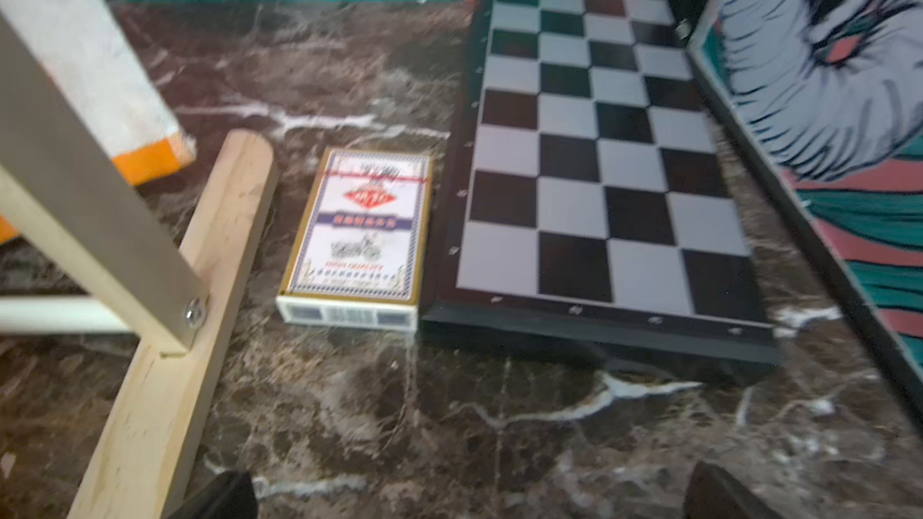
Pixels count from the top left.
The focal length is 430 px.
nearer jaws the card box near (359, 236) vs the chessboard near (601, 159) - The card box.
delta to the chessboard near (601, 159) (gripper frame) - Right: 6.9 cm, up: 2.4 cm, forward: 15.4 cm.
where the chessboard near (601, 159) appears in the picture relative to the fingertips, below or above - Above.
